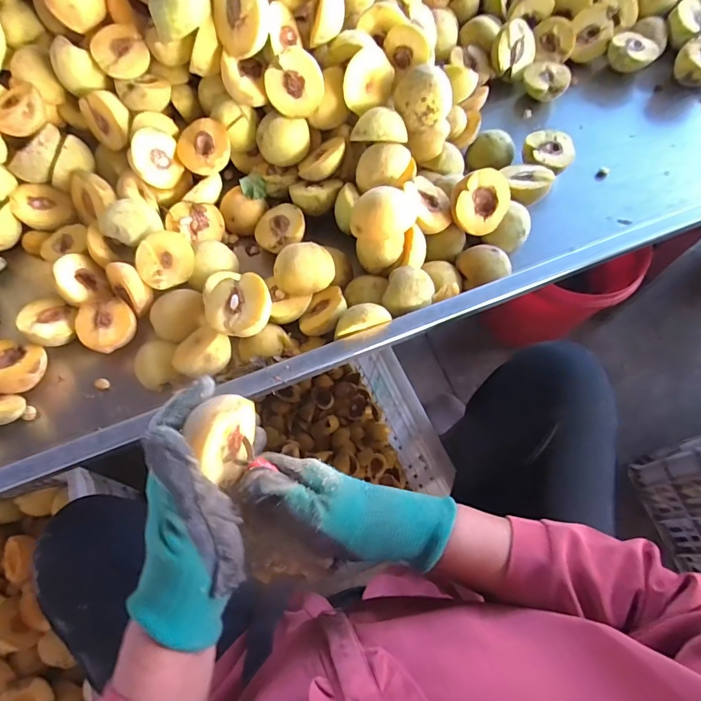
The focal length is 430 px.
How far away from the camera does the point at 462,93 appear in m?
0.609

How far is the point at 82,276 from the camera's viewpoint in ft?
1.645

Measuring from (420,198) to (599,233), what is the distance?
271 millimetres

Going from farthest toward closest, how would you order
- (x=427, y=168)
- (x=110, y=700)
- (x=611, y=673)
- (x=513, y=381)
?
(x=427, y=168) > (x=513, y=381) > (x=110, y=700) > (x=611, y=673)

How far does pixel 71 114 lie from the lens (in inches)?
22.90

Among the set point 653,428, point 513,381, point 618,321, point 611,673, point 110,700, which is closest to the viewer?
point 611,673

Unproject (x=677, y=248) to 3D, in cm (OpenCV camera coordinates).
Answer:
(59.9, -18.2, 85.1)

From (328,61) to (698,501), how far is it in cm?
89.1

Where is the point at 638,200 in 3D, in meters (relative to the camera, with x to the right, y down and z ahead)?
(0.395, -0.202, 0.641)

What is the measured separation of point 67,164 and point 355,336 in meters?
0.419

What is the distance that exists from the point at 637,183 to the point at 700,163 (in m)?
0.089

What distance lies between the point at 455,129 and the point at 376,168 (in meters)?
0.165

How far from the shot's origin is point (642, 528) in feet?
2.607

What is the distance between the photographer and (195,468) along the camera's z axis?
263mm

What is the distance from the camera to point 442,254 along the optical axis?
0.551 metres

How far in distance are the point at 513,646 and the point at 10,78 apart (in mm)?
796

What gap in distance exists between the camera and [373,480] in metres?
0.723

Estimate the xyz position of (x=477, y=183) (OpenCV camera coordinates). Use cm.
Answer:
(14.1, -18.4, 51.6)

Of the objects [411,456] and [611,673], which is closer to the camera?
[611,673]

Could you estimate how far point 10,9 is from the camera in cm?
54.1

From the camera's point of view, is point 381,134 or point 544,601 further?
point 381,134

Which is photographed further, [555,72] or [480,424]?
[555,72]

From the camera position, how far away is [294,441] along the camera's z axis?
73.5 centimetres
